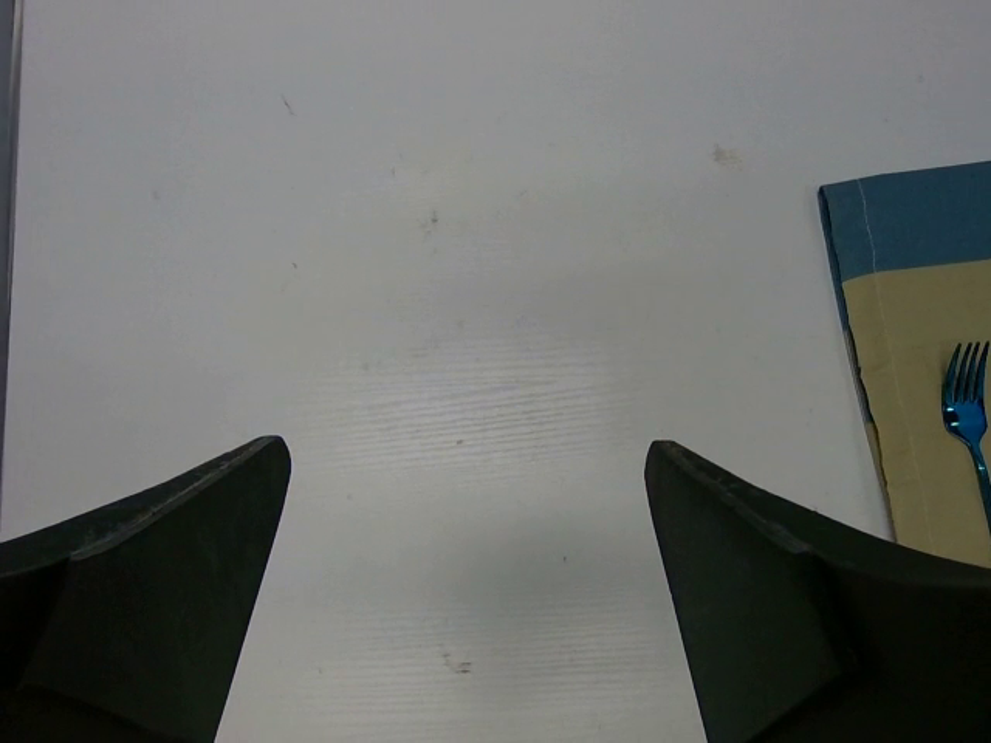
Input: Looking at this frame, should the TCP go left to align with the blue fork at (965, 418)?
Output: No.
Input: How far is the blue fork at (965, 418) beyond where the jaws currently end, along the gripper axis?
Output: 0.125 metres.
